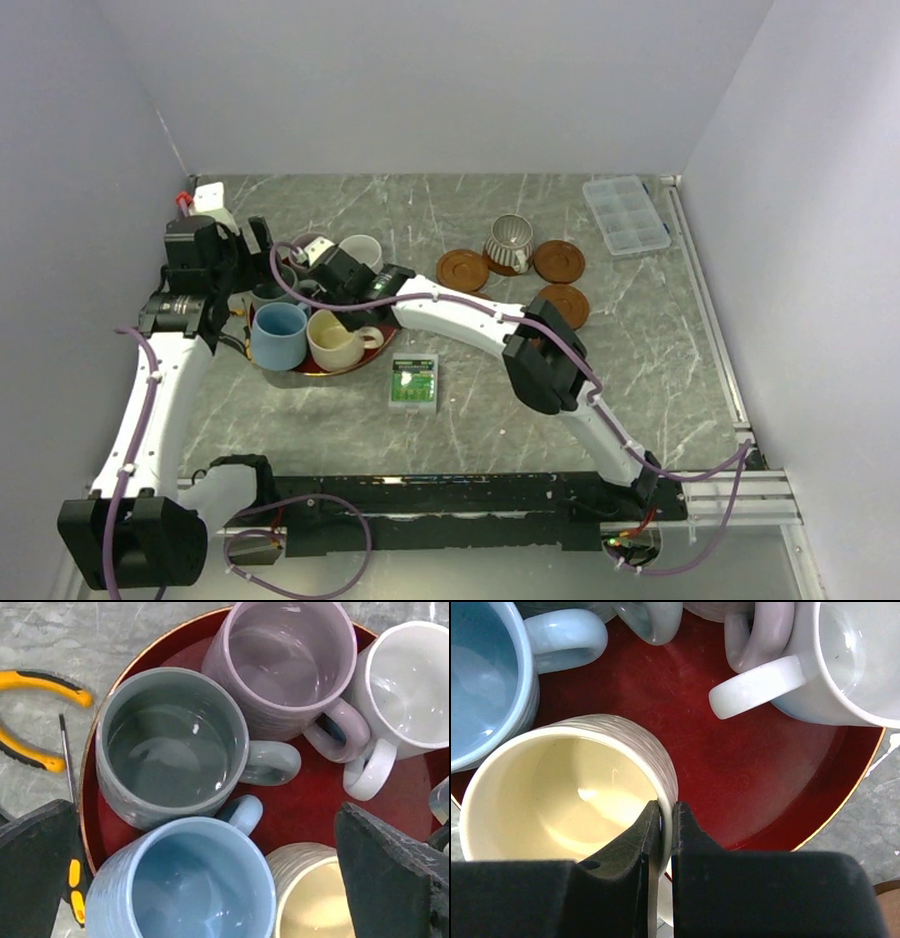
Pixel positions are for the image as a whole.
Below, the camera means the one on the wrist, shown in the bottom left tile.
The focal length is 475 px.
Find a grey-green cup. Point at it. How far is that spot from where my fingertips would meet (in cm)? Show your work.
Where the fingertips would meet: at (202, 809), depth ≈ 14.9 cm
Grey-green cup: at (170, 745), depth ≈ 36.3 cm
Forward = object depth − fingertip depth = 36.3 − 14.9 = 21.4 cm
Right of the fingertips ≈ -3.4 cm
Down from the fingertips ≈ -2.4 cm
Distance = √(forward² + right² + down²) = √(21.4² + (-3.4)² + (-2.4)²) = 21.8 cm
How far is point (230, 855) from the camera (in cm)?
30.7
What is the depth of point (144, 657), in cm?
35.5
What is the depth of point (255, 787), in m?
0.374
